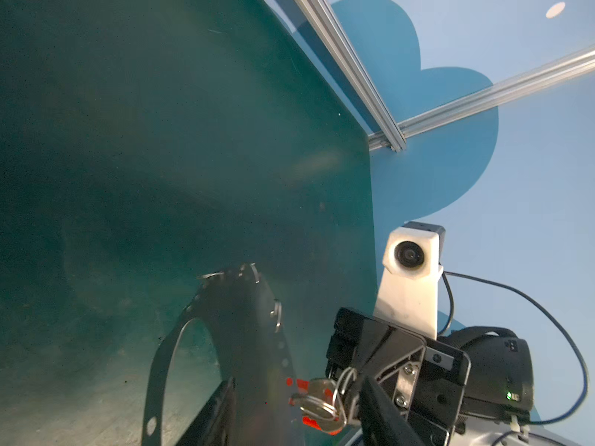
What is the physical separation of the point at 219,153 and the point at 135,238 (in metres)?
0.139

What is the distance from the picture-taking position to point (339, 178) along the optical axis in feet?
1.920

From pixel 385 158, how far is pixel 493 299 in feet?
1.473

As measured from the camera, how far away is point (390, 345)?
0.161m

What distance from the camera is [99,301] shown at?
195 millimetres

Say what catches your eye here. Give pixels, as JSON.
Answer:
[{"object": "plate", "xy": [247, 328]}]

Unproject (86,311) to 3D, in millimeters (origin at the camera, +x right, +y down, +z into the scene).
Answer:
(-163, 64, 187)

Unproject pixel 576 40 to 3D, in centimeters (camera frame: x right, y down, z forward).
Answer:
(55.4, -33.7, 53.3)

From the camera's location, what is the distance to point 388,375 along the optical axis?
6.00 inches

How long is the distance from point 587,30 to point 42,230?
0.883 meters

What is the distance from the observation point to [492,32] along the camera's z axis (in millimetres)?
521

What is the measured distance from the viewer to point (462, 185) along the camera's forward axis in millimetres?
656

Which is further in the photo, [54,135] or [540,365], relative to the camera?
[540,365]

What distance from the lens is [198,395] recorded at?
0.244 metres

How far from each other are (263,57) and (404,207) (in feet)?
1.700

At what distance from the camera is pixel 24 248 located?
16.9 centimetres

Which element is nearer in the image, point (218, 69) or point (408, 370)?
point (408, 370)

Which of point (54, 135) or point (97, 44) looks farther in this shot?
point (97, 44)
